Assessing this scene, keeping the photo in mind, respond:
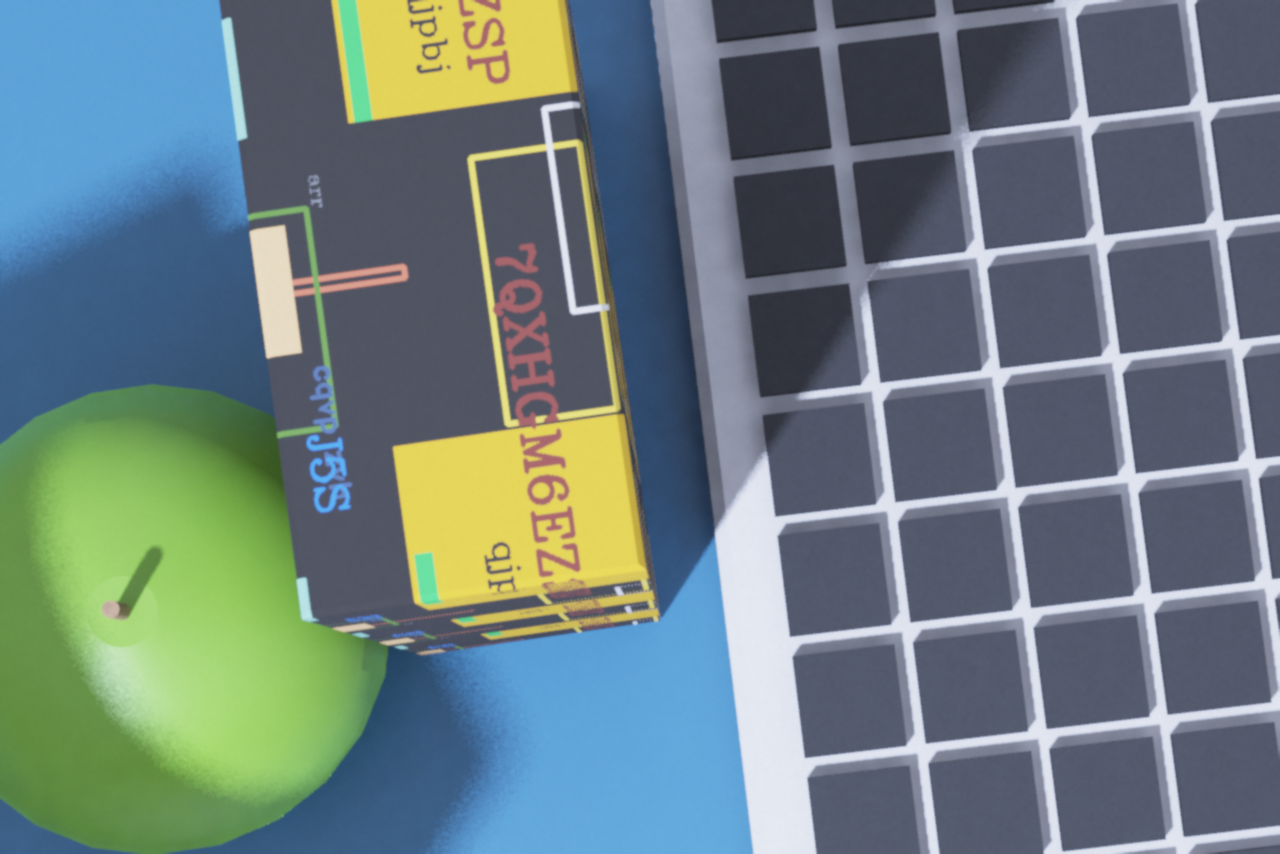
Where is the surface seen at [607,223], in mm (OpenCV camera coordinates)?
(-5, -33, 572)

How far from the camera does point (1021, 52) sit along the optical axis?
1.826ft

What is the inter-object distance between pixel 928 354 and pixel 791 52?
5.3 cm

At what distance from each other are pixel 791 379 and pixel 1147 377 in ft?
0.18

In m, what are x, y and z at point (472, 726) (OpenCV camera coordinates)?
(-0.027, 0.048, 0.565)

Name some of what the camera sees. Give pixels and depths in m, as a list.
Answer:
- box [438,319]: 0.394 m

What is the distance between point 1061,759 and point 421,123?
19.5 cm

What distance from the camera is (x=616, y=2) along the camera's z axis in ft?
1.89

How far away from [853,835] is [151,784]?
111 mm

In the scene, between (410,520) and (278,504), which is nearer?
(410,520)

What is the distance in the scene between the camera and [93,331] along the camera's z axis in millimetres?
572

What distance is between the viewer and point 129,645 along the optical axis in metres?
0.50

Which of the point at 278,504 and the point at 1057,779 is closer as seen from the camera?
the point at 278,504

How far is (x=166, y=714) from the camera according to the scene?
19.83 inches

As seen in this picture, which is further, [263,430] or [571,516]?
[263,430]

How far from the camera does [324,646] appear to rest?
51.3 cm

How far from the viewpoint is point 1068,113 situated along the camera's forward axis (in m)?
0.56

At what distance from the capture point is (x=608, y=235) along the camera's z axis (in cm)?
57.2
